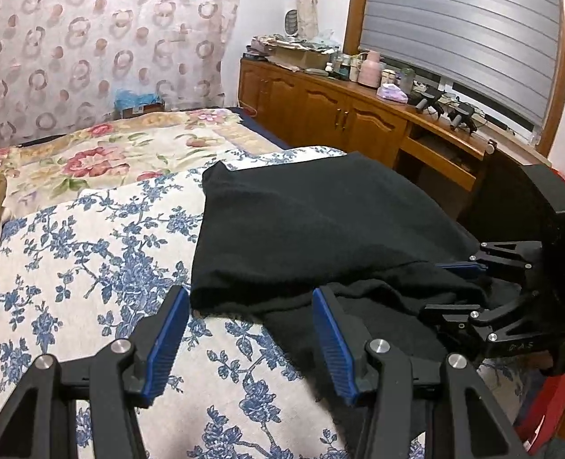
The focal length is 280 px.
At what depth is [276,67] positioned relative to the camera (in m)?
1.70

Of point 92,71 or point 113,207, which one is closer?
point 113,207

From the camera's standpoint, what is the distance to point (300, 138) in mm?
1769

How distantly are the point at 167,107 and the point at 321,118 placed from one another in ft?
3.73

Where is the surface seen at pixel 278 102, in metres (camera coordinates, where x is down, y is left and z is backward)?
(-0.894, 0.013, -1.818)

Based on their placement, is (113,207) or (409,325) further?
(113,207)

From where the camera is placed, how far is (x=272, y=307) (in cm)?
21.0

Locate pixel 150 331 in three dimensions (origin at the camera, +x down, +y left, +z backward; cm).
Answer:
(3.5, 4.3, -8.1)

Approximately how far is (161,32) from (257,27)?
810 mm

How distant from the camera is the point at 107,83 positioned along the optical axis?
143.3cm

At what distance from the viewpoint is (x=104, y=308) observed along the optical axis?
18.2 cm

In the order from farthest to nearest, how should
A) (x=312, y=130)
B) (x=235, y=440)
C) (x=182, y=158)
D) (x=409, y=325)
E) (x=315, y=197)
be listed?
(x=312, y=130), (x=182, y=158), (x=315, y=197), (x=409, y=325), (x=235, y=440)

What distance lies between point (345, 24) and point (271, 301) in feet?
6.82

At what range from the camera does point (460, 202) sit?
1.36 meters

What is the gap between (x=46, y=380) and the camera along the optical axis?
0.155 feet

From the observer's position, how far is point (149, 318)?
0.288ft

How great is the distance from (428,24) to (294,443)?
1.95 m

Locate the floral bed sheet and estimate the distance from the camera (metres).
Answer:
(97, 260), 0.216 metres
